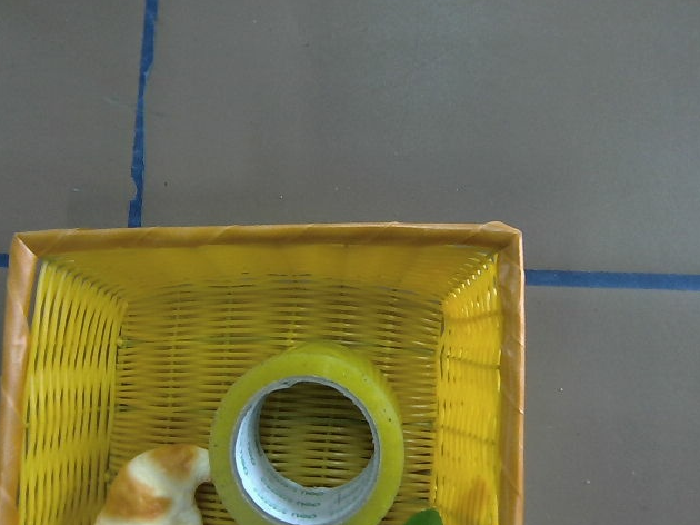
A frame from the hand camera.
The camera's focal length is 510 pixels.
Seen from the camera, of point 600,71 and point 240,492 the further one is point 600,71.
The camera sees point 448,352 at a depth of 31.7 cm.
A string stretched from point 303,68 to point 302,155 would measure 6.1 cm.
